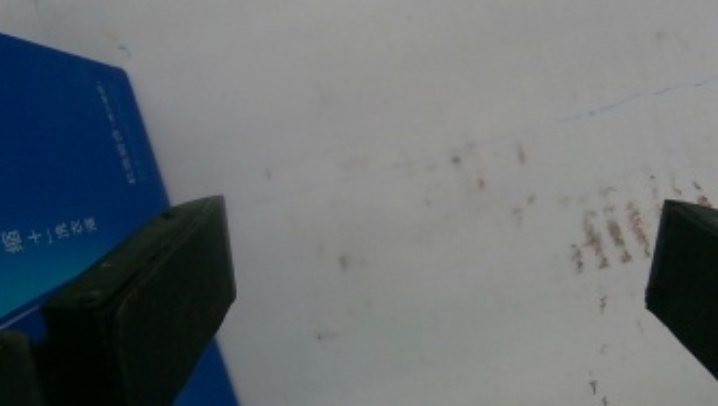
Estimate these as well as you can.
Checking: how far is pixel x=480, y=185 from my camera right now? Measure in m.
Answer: about 0.229 m
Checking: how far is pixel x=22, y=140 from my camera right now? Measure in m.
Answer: about 0.167 m
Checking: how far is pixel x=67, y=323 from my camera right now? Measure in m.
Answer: about 0.062 m
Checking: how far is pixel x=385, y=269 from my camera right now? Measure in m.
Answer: about 0.241 m
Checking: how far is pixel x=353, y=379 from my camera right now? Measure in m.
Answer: about 0.251 m
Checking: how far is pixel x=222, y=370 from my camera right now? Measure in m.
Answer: about 0.253 m
